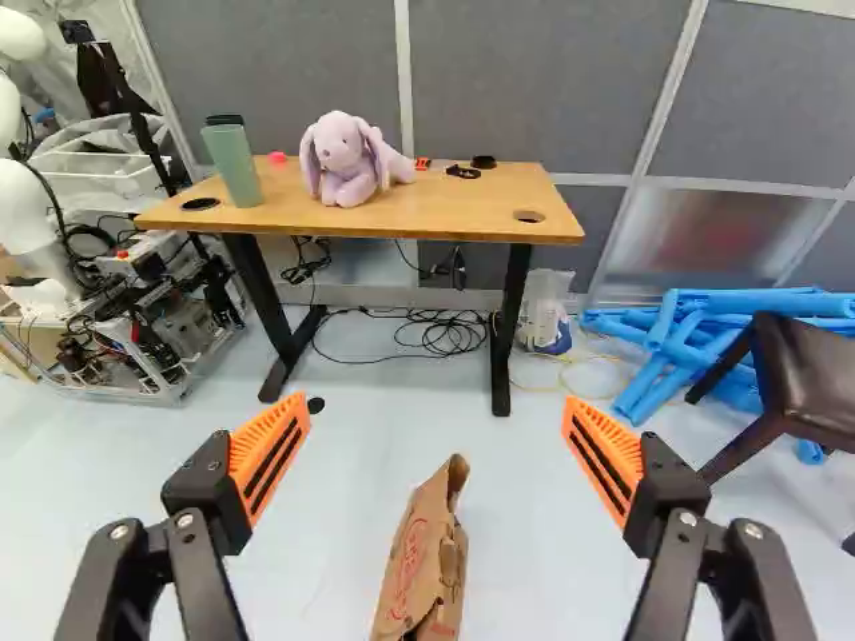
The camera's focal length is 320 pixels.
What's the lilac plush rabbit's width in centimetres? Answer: Somewhere near 21.3 centimeters.
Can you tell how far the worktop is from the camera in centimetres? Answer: I'd estimate 74.2 centimeters.
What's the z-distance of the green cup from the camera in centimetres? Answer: Estimated at 72.7 centimeters.
